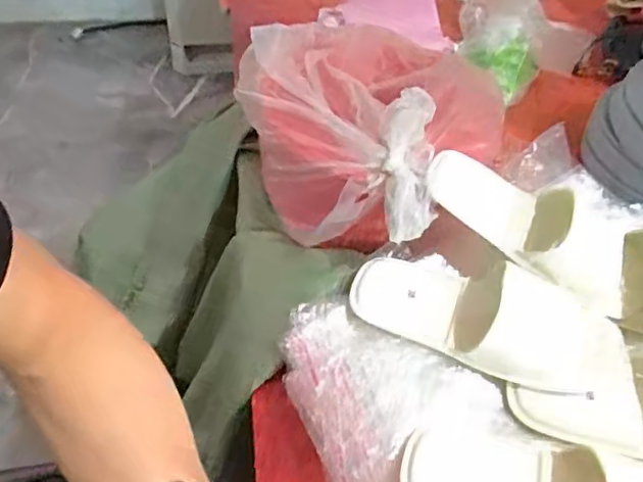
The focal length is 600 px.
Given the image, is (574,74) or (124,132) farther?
(124,132)

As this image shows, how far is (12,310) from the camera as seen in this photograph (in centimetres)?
27.5

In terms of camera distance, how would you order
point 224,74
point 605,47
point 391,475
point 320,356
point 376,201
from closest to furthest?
1. point 391,475
2. point 320,356
3. point 376,201
4. point 605,47
5. point 224,74

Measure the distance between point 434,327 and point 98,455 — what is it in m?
0.302

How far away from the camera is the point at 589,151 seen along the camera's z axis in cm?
72.7

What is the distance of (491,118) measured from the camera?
60.8 cm

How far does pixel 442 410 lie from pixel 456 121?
0.290 m

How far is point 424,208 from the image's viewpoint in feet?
1.734

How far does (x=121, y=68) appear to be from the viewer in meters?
1.688

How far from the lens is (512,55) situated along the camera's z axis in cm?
82.7

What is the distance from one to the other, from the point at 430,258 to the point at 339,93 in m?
0.201

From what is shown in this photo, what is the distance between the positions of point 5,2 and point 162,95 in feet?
2.090

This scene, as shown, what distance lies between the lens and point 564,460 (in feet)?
1.469

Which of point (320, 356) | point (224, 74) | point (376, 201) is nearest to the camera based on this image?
point (320, 356)

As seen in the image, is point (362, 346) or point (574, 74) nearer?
point (362, 346)

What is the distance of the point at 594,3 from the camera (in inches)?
40.73

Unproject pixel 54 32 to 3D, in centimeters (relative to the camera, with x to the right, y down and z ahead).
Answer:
(-81.1, -63.5, 182.3)

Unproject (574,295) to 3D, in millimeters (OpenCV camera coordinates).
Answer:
(222, 48, 527)

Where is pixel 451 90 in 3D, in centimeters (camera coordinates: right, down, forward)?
(14.0, -16.2, 64.5)

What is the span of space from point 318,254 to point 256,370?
0.448ft

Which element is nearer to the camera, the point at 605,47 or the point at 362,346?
the point at 362,346

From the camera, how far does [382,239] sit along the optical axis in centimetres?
60.9

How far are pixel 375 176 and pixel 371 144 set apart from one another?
35mm
